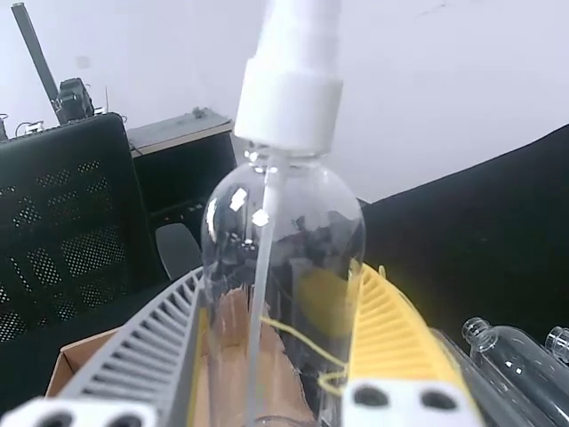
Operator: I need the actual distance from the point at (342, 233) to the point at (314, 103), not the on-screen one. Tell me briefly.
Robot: The distance separating the point at (342, 233) and the point at (314, 103) is roughly 3.1 centimetres.
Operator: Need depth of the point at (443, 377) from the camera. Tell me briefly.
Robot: In this image, the depth of the point at (443, 377) is roughly 8.0 centimetres.
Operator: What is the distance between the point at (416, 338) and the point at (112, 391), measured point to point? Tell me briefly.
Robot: As the crow flies, the point at (416, 338) to the point at (112, 391) is 6.4 centimetres.
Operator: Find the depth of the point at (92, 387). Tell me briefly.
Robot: The distance between the lens and the point at (92, 387) is 7.7 centimetres.
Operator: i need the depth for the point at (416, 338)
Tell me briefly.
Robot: The point at (416, 338) lies at roughly 9.1 centimetres from the camera.
